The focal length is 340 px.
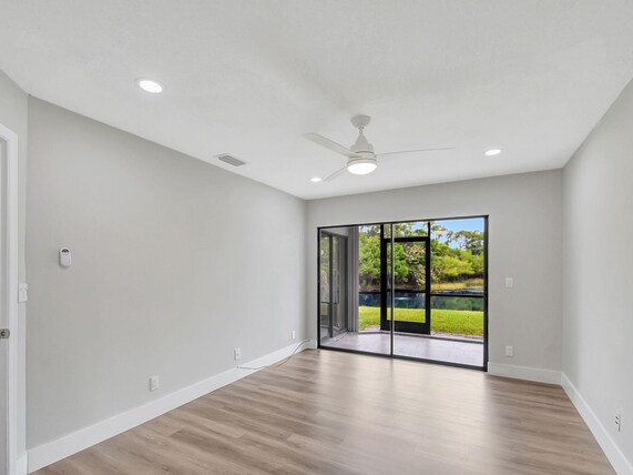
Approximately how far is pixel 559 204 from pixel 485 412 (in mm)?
2616

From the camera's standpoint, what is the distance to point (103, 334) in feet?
8.75

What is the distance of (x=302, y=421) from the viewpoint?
3.05m

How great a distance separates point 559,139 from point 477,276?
7.85ft

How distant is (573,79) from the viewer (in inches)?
83.5

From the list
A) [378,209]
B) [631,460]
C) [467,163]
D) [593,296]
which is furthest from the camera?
[378,209]

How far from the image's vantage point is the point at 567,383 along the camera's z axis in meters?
3.83

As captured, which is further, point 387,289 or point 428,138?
point 387,289

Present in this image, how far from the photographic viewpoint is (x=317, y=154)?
3.51 m

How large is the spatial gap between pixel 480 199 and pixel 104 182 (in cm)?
441

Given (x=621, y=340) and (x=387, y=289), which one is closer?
(x=621, y=340)

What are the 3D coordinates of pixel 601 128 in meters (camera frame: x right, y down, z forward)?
(2.25, -0.86, 2.73)

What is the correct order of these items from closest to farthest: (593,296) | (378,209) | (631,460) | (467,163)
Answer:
(631,460) < (593,296) < (467,163) < (378,209)

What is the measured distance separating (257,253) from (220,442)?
2425mm

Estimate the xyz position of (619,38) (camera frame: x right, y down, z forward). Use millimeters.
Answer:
(1509, -993, 1729)

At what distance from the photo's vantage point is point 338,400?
11.6ft

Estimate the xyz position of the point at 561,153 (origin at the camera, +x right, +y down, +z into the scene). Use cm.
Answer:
(256, -88, 361)

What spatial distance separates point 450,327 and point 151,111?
5.34 m

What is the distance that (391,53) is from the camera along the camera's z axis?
184 cm

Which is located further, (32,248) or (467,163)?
(467,163)

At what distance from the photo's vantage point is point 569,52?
184 centimetres

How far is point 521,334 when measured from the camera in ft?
14.1

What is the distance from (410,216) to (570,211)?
1874 millimetres
